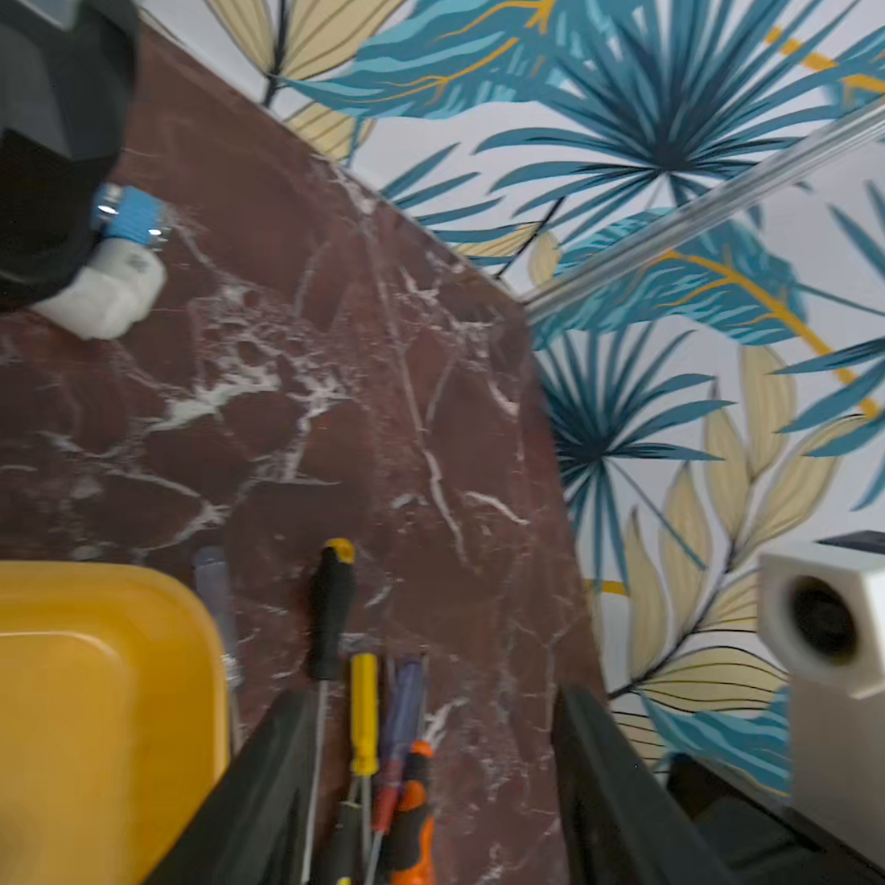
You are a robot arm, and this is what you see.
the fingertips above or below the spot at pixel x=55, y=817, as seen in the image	above
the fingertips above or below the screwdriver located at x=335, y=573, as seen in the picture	below
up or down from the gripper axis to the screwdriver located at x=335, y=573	down
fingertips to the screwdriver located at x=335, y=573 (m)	0.295
